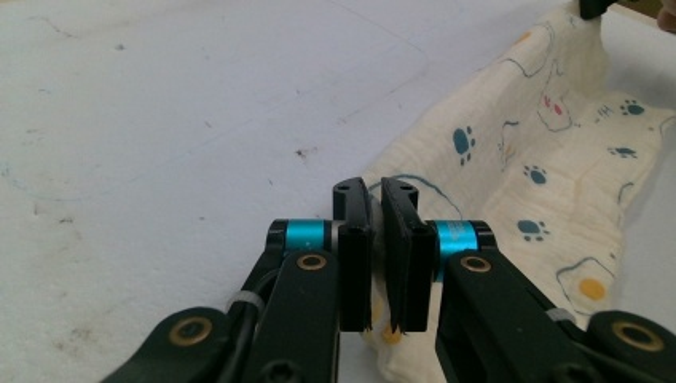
- Work out how far the spot at (549, 213) is from the camera's viewpoint. (in mm)
- 199 mm
- Between the spot at (241, 27) and the spot at (244, 304), which is at greater depth?
- the spot at (241, 27)
- What depth would a depth sensor at the camera report for the spot at (549, 122), in mm?
- 242 mm
